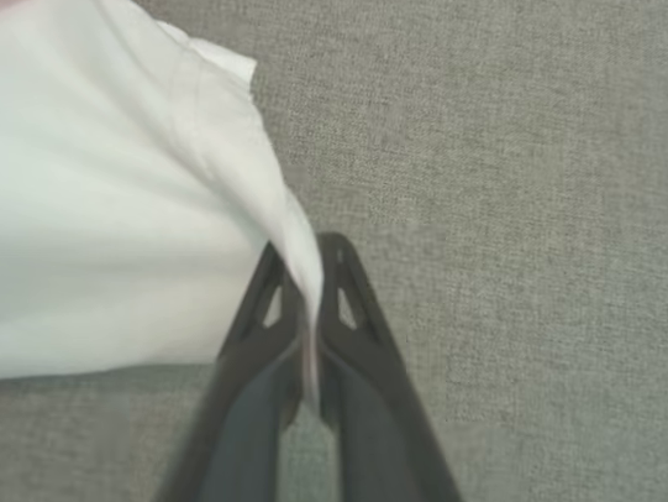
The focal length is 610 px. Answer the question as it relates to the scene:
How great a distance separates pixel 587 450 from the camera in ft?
0.588

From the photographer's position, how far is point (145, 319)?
0.409 feet

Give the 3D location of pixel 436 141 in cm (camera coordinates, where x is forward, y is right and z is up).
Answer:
(19.7, 3.3, 3.6)

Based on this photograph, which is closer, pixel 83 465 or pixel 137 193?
pixel 137 193

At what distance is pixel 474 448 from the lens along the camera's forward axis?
173mm

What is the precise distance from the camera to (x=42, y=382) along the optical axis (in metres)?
0.159

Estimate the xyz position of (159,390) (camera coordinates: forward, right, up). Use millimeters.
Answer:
(163, -47, -37)

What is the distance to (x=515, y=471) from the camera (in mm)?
174

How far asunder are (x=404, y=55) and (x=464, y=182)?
5.0cm

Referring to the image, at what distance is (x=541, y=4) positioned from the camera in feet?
0.731

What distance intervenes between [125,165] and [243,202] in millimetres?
26

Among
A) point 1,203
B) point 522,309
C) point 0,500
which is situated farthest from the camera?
point 522,309

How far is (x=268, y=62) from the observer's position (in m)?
0.196

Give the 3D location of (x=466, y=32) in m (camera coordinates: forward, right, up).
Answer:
(0.213, 0.047, 0.078)

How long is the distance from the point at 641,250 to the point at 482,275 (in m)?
0.054

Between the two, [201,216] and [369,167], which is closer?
[201,216]

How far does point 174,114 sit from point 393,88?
4.29 inches

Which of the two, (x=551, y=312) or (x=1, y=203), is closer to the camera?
(x=1, y=203)

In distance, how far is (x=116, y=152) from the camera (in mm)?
112

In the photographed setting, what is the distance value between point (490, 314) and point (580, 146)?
68 mm

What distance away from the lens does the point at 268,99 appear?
0.192 metres

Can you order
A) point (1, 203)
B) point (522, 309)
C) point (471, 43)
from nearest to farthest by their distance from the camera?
point (1, 203), point (522, 309), point (471, 43)

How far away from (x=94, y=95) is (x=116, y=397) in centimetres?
8.4
